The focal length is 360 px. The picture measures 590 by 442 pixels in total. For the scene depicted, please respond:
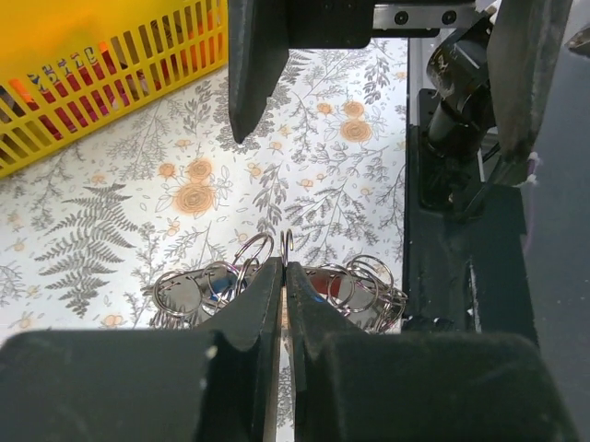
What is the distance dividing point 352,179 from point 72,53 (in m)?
0.33

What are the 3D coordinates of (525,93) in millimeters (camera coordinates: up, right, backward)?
(36, 65, -98)

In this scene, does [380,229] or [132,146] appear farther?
[132,146]

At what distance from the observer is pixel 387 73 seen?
0.53 meters

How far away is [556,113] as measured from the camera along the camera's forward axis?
48.5 cm

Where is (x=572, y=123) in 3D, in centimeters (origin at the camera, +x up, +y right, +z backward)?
(13.4, 38.0, -47.5)

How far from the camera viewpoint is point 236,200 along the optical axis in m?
0.41

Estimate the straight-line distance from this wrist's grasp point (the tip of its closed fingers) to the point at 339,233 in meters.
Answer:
0.24

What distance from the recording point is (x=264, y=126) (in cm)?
46.8

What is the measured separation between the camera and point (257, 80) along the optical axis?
0.415ft

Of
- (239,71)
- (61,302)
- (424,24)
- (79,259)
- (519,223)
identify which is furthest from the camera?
(519,223)

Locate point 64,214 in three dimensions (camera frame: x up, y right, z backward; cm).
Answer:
(1.1, -24.8, -39.8)

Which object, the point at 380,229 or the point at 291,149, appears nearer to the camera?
the point at 380,229

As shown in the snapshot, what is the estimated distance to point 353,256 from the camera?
373 millimetres

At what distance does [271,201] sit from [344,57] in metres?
0.28

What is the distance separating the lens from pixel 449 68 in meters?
0.35

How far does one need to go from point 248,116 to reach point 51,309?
1.078 feet

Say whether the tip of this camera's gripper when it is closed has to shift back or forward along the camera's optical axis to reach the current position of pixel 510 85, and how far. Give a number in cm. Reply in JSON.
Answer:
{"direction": "back", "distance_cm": 4.1}

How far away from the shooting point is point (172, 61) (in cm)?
46.1

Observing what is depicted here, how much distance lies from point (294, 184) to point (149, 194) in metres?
0.17

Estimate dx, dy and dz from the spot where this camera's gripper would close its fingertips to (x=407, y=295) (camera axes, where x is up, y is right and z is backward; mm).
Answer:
(-51, 119, -202)

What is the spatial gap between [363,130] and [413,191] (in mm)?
107

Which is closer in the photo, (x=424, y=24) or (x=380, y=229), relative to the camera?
(x=424, y=24)

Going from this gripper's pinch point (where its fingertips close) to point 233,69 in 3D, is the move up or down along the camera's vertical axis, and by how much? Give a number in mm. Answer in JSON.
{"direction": "up", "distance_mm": 68}

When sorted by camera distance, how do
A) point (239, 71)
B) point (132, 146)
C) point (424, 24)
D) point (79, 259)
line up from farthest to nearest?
point (132, 146) → point (79, 259) → point (424, 24) → point (239, 71)

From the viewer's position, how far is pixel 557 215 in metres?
0.40

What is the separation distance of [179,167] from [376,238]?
24.4cm
